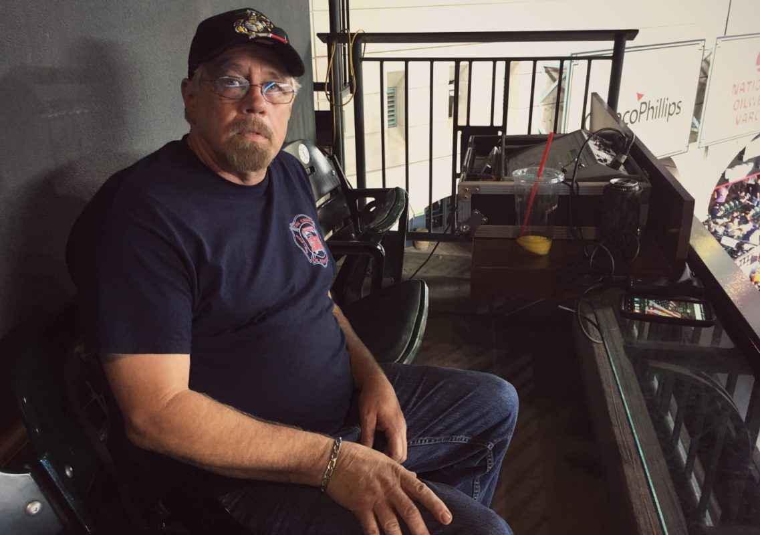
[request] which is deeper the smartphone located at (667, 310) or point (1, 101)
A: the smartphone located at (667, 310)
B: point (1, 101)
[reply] A
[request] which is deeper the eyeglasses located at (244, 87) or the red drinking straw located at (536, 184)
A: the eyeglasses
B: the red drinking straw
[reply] B
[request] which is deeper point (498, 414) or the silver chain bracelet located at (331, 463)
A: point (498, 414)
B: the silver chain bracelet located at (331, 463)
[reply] A
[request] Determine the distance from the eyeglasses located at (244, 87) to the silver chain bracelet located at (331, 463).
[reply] 2 feet
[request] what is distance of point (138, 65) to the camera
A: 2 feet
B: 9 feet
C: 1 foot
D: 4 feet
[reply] D
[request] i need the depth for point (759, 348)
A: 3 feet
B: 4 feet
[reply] B
